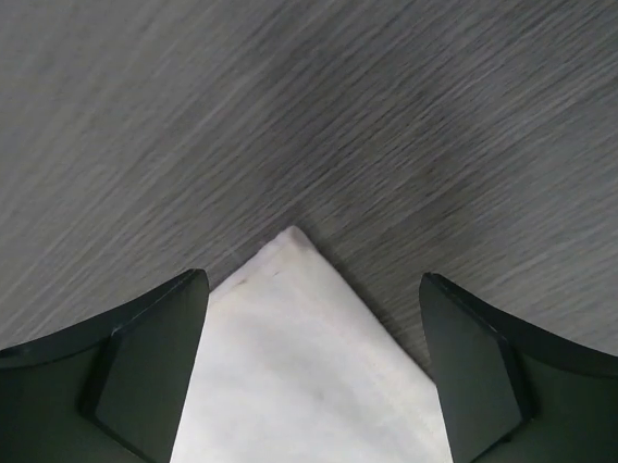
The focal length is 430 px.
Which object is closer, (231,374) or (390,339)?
(390,339)

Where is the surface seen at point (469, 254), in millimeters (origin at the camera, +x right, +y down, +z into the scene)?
(61, 9, 159)

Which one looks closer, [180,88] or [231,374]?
[180,88]

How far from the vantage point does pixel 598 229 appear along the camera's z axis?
14.4 centimetres

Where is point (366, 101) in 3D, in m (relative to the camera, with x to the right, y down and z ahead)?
(0.021, -0.048, 0.156)

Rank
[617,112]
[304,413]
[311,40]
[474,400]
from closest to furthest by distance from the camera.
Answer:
[474,400] < [617,112] < [311,40] < [304,413]

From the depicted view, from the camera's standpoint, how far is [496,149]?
0.147m

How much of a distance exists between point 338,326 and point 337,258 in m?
0.031

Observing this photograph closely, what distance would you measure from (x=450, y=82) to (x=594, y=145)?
0.169 feet

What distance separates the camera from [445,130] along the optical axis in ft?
0.493

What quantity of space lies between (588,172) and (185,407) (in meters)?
0.212

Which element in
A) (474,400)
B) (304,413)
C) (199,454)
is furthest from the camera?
(199,454)

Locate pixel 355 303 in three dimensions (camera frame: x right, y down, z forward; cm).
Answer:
(1.9, 3.0, 17.8)

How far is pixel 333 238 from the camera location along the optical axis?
0.174 metres

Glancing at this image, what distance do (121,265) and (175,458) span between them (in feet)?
0.372

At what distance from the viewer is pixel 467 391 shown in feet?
0.335

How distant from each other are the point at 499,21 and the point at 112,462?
0.531 feet

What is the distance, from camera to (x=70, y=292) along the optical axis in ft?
0.751

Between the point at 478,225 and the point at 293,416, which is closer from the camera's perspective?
the point at 478,225

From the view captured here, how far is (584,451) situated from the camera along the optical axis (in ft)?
0.197

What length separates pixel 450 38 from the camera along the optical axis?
14.2 cm

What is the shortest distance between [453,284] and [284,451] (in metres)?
0.139

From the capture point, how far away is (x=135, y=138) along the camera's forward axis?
191 mm
